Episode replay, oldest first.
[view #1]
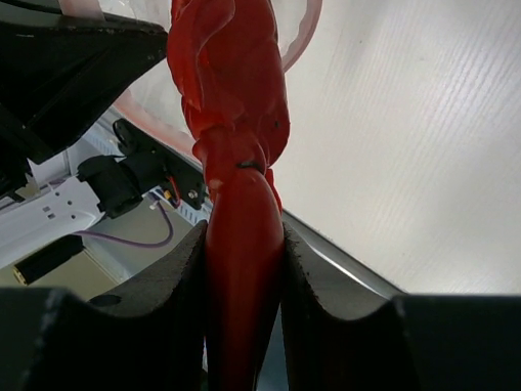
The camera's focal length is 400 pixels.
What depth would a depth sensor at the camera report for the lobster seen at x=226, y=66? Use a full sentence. From the lens, the lobster seen at x=226, y=66 is about 13.3 cm away.
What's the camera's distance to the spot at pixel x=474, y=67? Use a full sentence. The camera sees the spot at pixel x=474, y=67 at a depth of 31.0 cm.
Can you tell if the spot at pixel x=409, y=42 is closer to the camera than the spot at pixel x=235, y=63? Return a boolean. False
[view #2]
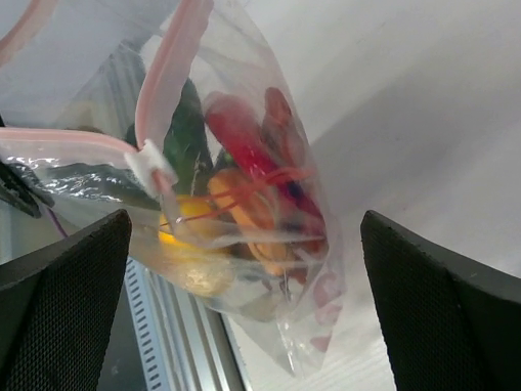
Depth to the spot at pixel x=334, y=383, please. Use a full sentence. The spot at pixel x=334, y=383 sits 38.4 cm from the camera.
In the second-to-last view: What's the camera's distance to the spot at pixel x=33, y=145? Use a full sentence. Seen from the camera, the spot at pixel x=33, y=145 lies at a depth of 16.8 cm.
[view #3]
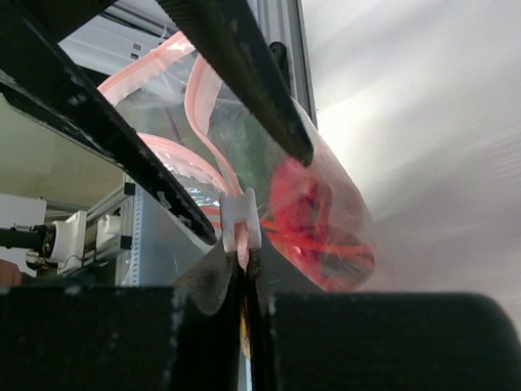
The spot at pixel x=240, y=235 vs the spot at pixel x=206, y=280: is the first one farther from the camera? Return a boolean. True
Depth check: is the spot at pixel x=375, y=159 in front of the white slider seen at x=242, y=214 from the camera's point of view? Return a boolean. False
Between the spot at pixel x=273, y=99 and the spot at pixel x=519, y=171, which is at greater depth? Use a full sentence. Between the spot at pixel x=273, y=99 and the spot at pixel x=519, y=171, the one lying at greater depth is the spot at pixel x=519, y=171.
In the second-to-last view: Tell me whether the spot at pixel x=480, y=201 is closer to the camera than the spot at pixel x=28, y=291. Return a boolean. False
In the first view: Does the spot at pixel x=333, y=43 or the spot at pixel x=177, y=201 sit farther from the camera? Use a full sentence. Depth comparison of the spot at pixel x=333, y=43 and the spot at pixel x=177, y=201: the farther is the spot at pixel x=177, y=201.
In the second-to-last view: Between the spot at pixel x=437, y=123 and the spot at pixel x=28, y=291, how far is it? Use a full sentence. Between the spot at pixel x=28, y=291 and the spot at pixel x=437, y=123, the distance is 37.6 cm.
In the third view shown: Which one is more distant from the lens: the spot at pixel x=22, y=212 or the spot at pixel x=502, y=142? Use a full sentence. Of the pair the spot at pixel x=22, y=212 and the spot at pixel x=502, y=142, the one farther out is the spot at pixel x=22, y=212.
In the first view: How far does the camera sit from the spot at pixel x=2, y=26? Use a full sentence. Measured from the camera, the spot at pixel x=2, y=26 is 12.9 cm away.
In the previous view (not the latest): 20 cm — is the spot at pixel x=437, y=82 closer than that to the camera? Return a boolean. False
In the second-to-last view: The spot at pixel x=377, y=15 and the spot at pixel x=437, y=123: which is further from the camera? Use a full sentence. Of the pair the spot at pixel x=377, y=15 and the spot at pixel x=437, y=123, the one farther out is the spot at pixel x=377, y=15.
